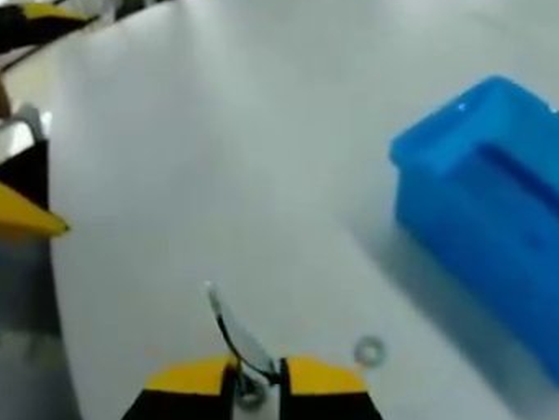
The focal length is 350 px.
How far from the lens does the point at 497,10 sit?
1.299 ft

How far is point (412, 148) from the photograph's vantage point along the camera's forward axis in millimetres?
170

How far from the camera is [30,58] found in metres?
2.928

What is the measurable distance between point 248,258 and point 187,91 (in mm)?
211

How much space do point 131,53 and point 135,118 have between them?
0.194 m

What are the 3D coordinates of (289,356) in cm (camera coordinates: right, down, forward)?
(0.6, 7.2, 16.0)

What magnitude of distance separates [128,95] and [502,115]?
0.360 m

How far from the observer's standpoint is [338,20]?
396 millimetres

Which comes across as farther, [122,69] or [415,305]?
[122,69]

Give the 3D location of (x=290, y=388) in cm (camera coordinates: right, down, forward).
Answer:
(0.4, 4.9, 8.7)

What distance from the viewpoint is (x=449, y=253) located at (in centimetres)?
16.5

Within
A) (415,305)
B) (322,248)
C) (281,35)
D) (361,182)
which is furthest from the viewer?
(281,35)

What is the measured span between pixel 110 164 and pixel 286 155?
5.93 inches

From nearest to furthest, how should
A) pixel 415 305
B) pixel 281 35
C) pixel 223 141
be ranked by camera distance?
pixel 415 305
pixel 223 141
pixel 281 35

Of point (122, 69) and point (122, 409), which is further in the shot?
point (122, 69)

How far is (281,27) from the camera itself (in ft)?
1.322

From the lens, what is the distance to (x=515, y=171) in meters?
0.204

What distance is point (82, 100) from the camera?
363 mm

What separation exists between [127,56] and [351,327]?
458 mm

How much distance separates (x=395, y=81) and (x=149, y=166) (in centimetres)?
22.9

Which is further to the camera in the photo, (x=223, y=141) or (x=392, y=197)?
(x=223, y=141)

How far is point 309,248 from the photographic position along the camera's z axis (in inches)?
7.79

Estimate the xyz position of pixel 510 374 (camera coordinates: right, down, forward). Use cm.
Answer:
(11.7, 8.4, 13.3)
